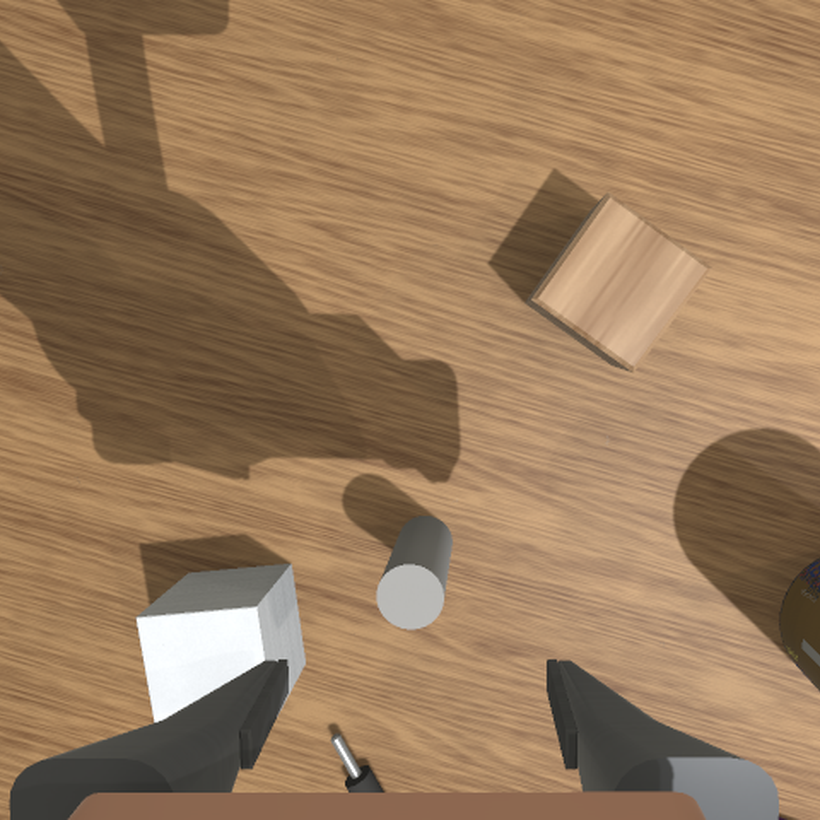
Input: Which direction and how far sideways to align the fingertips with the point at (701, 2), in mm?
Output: Around 89mm right.
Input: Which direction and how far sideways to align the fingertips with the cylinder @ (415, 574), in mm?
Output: Around 3mm left.
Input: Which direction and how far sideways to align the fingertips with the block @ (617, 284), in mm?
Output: Around 56mm right.
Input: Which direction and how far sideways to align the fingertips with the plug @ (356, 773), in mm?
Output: Around 29mm left.
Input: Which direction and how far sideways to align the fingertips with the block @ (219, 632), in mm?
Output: Around 67mm left.
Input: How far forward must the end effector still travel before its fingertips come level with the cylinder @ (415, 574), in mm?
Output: Roughly 41mm ahead of the tips.
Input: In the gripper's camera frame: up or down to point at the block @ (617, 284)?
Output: Move the hand up.
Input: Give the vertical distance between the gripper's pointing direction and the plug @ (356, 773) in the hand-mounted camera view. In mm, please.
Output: Target offset 85mm down.
